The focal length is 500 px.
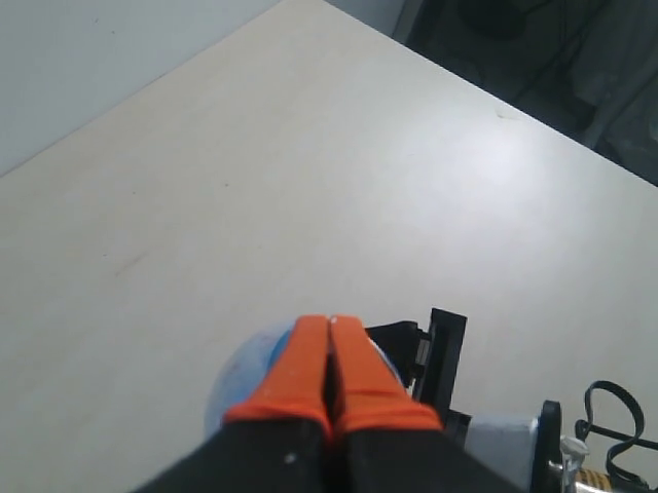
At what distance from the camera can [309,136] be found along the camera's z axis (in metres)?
0.524

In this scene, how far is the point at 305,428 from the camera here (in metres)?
0.073

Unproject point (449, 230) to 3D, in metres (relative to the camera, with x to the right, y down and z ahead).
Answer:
(0.119, 0.007, 0.494)

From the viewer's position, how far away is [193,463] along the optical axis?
63 mm

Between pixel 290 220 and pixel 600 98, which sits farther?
pixel 600 98

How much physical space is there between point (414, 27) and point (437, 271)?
3.499 ft

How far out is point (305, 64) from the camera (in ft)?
1.927

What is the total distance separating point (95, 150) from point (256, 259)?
0.584 feet

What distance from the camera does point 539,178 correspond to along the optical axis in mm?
565

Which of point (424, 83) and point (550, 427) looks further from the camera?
point (424, 83)

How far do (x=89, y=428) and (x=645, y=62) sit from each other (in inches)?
65.89

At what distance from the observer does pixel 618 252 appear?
0.527m

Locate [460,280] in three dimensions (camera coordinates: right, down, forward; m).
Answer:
(0.121, 0.053, 0.463)

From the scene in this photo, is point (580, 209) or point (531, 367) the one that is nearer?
point (531, 367)

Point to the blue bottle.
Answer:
(240, 378)

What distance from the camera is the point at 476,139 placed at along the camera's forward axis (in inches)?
22.77

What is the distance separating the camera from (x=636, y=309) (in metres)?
0.490

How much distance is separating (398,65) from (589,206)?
0.274 m
